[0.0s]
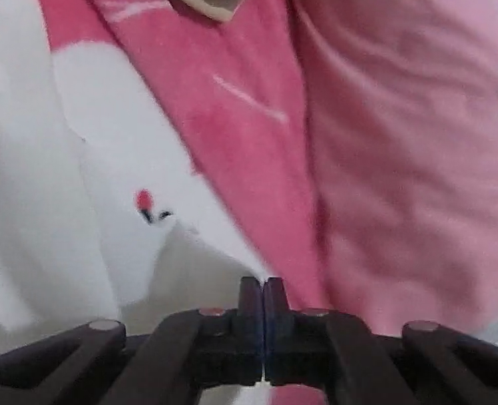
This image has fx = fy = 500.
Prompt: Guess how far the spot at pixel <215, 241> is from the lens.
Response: Looking through the camera, the spot at pixel <215, 241> is about 23.8 centimeters away.

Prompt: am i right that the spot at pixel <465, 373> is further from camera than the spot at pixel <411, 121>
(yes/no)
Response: No.

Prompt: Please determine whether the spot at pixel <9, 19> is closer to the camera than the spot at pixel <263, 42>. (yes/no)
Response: Yes.

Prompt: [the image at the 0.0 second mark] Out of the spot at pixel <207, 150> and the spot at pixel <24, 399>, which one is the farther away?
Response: In terms of distance to the camera, between the spot at pixel <207, 150> and the spot at pixel <24, 399> the larger belongs to the spot at pixel <207, 150>.

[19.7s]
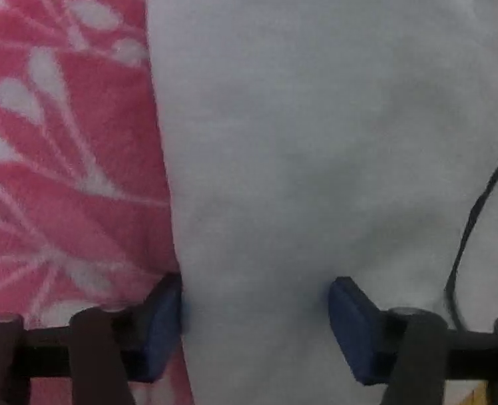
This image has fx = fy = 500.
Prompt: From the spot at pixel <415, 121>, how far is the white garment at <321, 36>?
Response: The spot at pixel <415, 121> and the white garment at <321, 36> are 5.1 centimeters apart.

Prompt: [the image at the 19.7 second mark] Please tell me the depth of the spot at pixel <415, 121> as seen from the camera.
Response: The spot at pixel <415, 121> lies at roughly 17.9 centimeters from the camera.

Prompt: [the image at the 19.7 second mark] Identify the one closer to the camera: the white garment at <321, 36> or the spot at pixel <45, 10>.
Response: Comparing the white garment at <321, 36> with the spot at pixel <45, 10>, the nearer to the camera is the spot at pixel <45, 10>.

